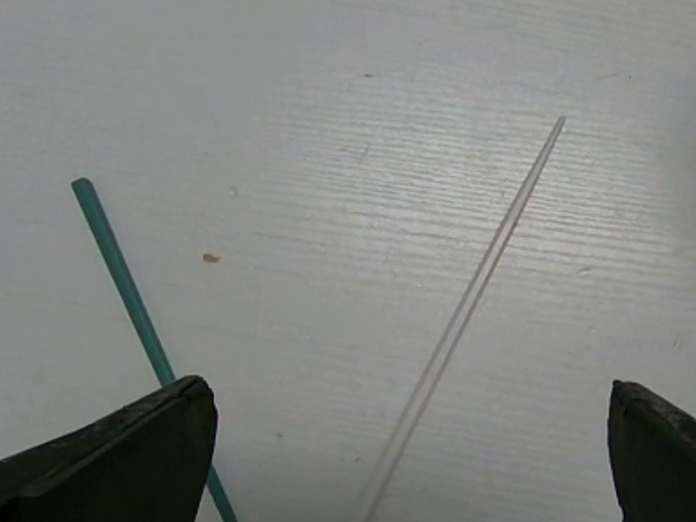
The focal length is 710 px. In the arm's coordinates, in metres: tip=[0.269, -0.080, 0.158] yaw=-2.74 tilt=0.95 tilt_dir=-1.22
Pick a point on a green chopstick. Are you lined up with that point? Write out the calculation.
Green chopstick: pixel (82, 189)
Going straight down, the gripper lands at: (402, 378)
Offset right in the picture: about -0.135 m
Offset up in the picture: about 0.079 m
Picture right, in the arm's axes = (cos(yaw), sin(yaw)) = (cos(-2.74), sin(-2.74)) = (-0.920, -0.391)
Picture up, in the arm's axes = (-sin(yaw), cos(yaw)) = (0.391, -0.920)
Move = offset right * picture right + offset up * picture up = -0.135 * (-0.920, -0.391) + 0.079 * (0.391, -0.920) = (0.155, -0.020) m
New position = tip + move = (0.269, -0.080) + (0.155, -0.020) = (0.424, -0.100) m
Distance to move = sqrt(0.155^2 + (-0.020)^2) = 0.156 m
Lined up (within 0.02 m)? 0.156 >= 0.02, so no
